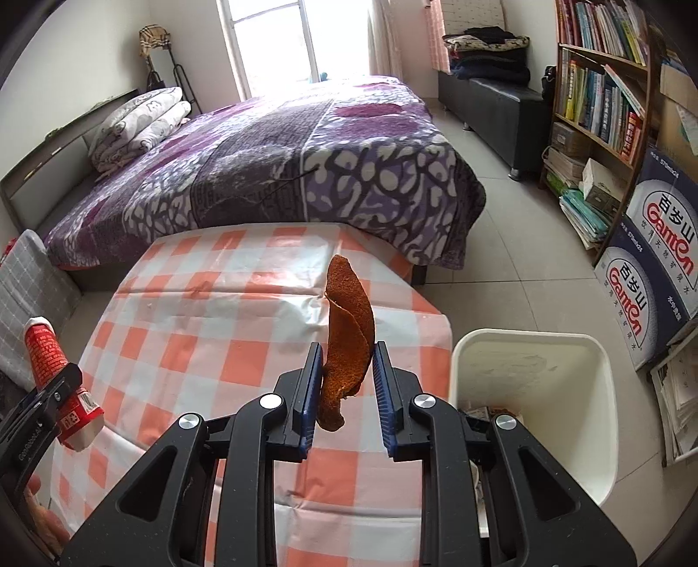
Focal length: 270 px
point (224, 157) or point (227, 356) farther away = point (224, 157)
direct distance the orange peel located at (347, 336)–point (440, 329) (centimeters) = 21.1
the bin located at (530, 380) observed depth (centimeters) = 32.1
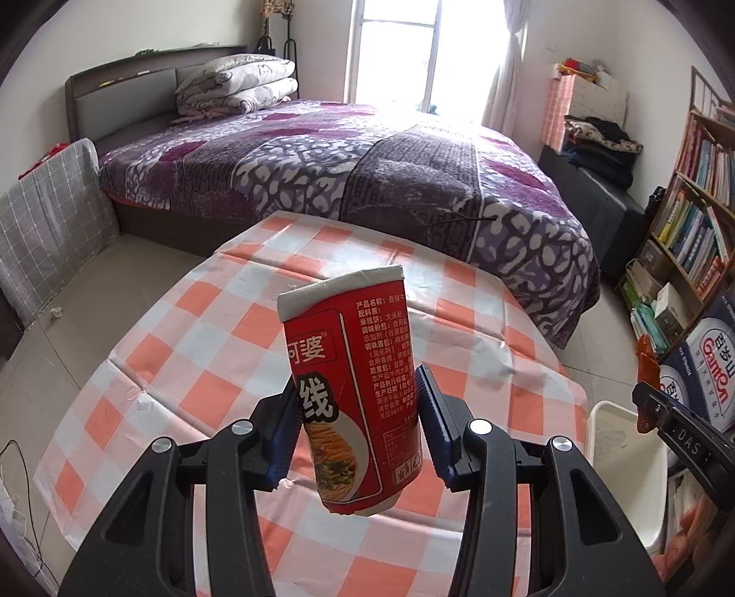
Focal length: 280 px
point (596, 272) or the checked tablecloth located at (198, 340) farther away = point (596, 272)
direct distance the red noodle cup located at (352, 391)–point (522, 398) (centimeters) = 28.7
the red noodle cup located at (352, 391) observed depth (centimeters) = 9.2
